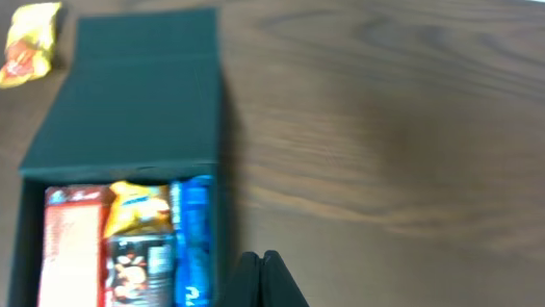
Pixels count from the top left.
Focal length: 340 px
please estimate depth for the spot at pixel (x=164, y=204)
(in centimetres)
Roughly 36.3 cm from the viewpoint.
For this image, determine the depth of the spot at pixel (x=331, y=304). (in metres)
0.380 m.
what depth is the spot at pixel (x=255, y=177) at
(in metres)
I'd say 0.414 m.
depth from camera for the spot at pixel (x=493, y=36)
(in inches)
It's about 18.6 in away.
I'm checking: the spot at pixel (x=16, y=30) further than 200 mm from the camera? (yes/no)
yes
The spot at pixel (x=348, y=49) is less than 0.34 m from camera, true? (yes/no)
no
